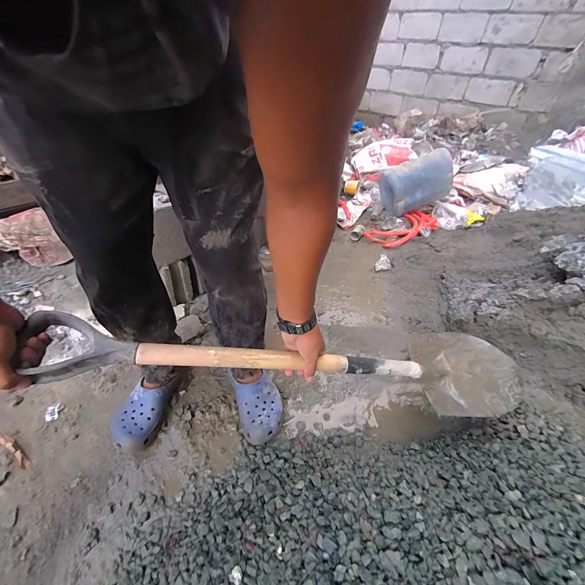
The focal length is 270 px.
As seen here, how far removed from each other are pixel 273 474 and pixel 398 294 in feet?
2.71

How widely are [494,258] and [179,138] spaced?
1.26m

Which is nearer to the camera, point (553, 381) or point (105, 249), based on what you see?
point (105, 249)

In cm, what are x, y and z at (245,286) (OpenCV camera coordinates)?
(-9.5, -1.2, 55.7)

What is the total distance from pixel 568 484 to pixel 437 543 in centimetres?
34.6

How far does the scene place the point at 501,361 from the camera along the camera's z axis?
0.70 m

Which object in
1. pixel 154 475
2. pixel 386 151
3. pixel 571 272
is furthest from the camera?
pixel 386 151

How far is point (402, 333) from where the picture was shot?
98.5 cm

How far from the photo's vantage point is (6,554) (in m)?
0.54

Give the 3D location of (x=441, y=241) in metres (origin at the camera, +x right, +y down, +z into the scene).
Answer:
(0.728, -0.247, 1.335)

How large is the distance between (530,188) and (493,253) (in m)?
0.64

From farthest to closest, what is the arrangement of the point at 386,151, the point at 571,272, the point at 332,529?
1. the point at 386,151
2. the point at 571,272
3. the point at 332,529

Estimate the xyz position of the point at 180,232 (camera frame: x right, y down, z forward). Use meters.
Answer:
(-0.359, -0.193, 0.879)

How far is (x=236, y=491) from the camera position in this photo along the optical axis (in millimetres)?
610

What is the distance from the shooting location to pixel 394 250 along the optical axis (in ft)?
4.50

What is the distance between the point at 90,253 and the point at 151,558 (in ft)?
1.95

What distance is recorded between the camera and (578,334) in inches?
30.17

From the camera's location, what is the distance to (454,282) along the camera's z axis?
3.398 ft

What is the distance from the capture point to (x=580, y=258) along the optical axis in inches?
33.98

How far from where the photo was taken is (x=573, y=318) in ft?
2.61

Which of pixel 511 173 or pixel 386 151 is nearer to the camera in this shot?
pixel 511 173

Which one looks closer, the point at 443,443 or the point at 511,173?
the point at 443,443

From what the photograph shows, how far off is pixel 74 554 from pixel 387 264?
1300mm
